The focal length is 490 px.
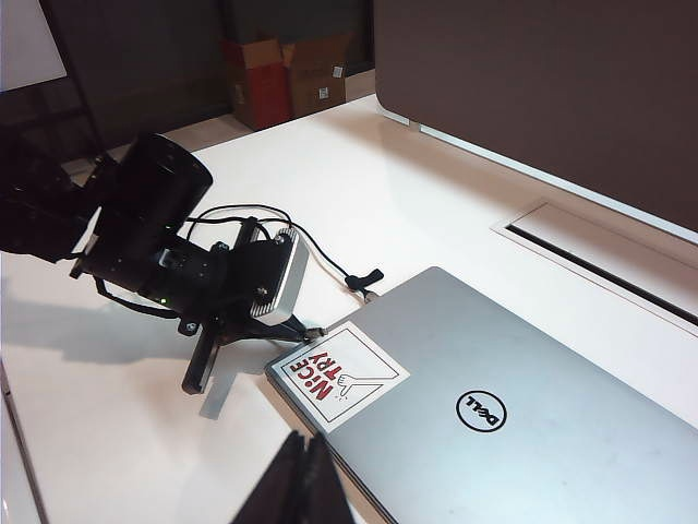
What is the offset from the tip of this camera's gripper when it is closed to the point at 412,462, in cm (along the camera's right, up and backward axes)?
(5.2, -11.5, -28.0)

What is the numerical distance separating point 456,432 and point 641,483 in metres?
0.133

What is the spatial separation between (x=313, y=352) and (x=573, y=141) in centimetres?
45.6

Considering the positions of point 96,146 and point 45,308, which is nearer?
point 45,308

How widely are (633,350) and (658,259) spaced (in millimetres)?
167

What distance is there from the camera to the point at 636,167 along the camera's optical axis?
612mm

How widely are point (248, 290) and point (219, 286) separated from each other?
52 millimetres

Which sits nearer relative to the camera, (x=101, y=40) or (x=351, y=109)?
(x=351, y=109)

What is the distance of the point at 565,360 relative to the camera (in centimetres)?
44.5

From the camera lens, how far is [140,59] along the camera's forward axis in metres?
2.694

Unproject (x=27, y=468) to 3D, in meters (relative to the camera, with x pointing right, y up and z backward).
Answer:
(-0.266, -0.169, -0.403)

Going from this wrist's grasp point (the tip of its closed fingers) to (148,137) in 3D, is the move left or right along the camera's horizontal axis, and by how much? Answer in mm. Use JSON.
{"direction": "left", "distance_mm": 137}

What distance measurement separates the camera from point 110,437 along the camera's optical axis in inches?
16.64

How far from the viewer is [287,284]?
35.6 cm

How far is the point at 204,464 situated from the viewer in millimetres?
400

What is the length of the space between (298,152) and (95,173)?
0.531 meters

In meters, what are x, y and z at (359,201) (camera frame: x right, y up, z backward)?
(0.006, 0.086, -0.723)

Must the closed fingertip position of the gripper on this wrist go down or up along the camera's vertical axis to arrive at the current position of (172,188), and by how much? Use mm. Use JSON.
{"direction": "up", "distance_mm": 88}

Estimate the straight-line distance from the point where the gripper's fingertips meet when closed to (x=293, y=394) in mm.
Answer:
345

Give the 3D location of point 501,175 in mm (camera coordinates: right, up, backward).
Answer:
(226, 132, -769)

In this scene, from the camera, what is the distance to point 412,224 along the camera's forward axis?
67.0cm

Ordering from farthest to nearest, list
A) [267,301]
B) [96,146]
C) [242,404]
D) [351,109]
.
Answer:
1. [96,146]
2. [351,109]
3. [242,404]
4. [267,301]

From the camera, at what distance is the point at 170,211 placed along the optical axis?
0.364 metres

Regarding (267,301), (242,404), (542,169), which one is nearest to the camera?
(267,301)

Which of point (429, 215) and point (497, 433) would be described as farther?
point (429, 215)

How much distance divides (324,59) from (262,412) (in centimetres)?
280.2

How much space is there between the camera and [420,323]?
1.606 feet
